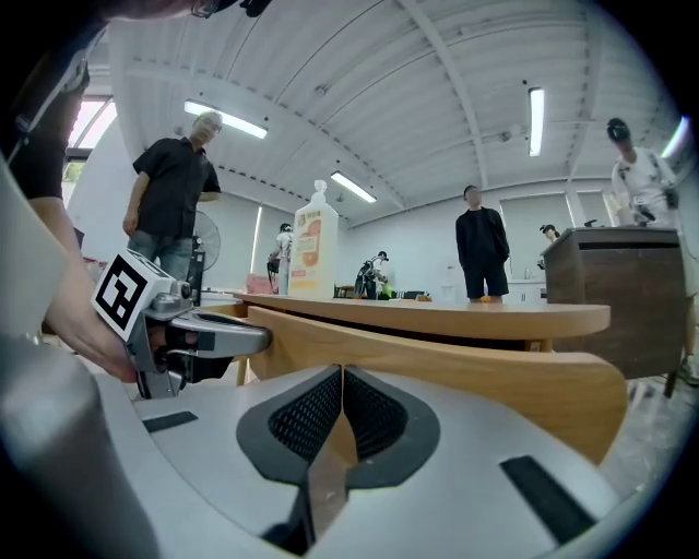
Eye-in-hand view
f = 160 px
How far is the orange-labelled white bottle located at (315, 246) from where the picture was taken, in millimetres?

It's 329 millimetres away.

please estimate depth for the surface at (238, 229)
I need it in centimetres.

Its depth is about 310.6 centimetres.

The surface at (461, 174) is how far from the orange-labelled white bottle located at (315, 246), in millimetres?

Roughly 3837 millimetres.

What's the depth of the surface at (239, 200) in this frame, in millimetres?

3073 millimetres or so.

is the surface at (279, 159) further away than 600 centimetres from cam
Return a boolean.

False

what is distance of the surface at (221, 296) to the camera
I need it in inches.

Looks like 108.9 inches.

